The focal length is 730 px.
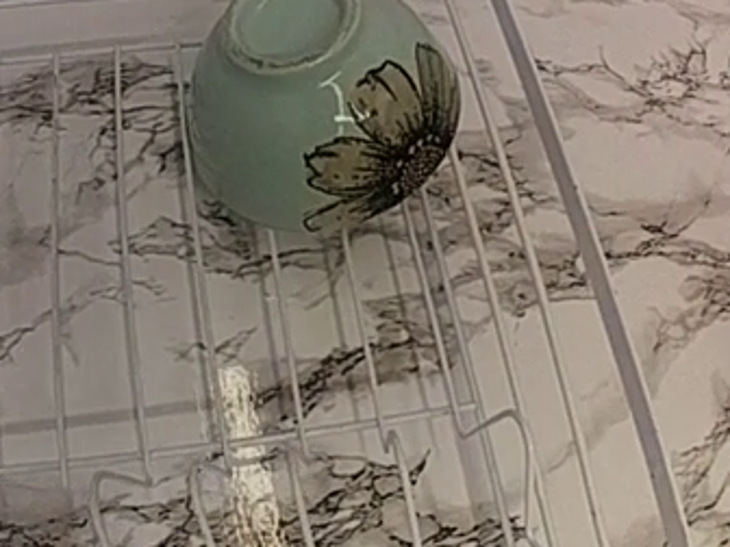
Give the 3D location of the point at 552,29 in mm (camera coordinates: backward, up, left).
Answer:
(-425, 150, -115)

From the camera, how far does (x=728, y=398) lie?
0.347 metres

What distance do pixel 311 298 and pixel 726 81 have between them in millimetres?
329

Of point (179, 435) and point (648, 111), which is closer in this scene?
point (179, 435)

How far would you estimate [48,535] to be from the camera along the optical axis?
0.257 m

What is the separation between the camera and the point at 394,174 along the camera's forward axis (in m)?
0.280

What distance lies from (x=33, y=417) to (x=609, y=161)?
31.8 cm

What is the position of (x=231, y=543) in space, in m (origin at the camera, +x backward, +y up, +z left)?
(-0.272, -0.106, 0.053)

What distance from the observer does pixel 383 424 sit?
287 mm

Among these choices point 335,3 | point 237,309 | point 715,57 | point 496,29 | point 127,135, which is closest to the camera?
point 335,3

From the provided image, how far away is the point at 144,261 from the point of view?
31.1 cm

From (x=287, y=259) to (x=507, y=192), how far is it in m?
0.119

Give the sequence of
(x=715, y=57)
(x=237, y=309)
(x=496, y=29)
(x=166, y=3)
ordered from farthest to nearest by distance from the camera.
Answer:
(x=715, y=57) > (x=496, y=29) > (x=166, y=3) > (x=237, y=309)

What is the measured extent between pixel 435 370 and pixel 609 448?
0.298ft

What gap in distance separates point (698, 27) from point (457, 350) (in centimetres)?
31.6

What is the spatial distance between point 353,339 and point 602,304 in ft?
0.412

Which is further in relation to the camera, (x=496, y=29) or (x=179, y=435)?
(x=496, y=29)

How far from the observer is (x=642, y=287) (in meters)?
0.361

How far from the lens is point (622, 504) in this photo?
12.27 inches

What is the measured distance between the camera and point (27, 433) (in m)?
0.271

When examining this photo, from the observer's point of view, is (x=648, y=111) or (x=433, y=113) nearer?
(x=433, y=113)

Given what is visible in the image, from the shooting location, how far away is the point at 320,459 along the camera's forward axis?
0.293 m

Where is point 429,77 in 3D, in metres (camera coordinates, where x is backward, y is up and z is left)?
(-0.278, 0.076, -0.025)
